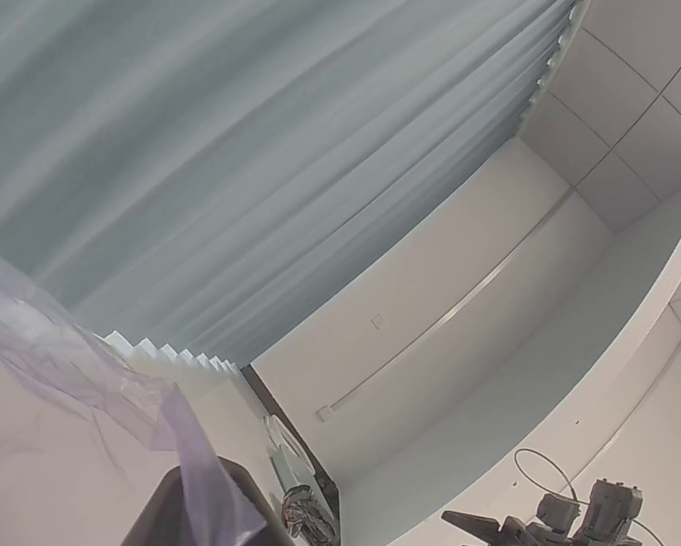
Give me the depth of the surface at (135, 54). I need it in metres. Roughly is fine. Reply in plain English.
From where the picture was taken, the surface at (135, 54) is about 0.4 m away.
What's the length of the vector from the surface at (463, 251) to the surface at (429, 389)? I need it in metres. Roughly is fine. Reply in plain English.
distance from the surface at (463, 251) to the surface at (429, 389) is roughly 0.9 m
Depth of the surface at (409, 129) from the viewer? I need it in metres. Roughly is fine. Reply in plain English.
The estimated depth of the surface at (409, 129) from the camera is 1.3 m.
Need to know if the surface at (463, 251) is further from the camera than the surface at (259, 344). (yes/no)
yes
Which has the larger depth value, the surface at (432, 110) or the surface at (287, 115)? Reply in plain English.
From the camera's viewpoint, the farther of the surface at (432, 110) and the surface at (287, 115) is the surface at (432, 110).
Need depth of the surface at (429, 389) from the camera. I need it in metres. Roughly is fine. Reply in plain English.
The z-distance from the camera to the surface at (429, 389) is 2.5 m.
